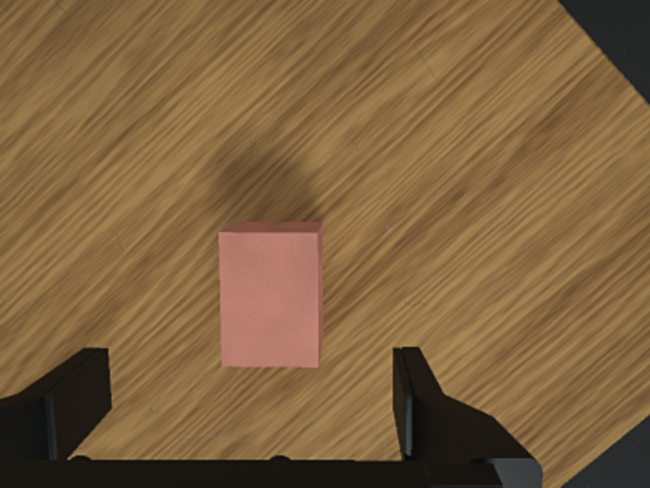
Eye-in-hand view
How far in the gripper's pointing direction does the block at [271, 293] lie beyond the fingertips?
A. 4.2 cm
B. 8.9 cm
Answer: A
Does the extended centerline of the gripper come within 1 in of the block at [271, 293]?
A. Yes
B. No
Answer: A
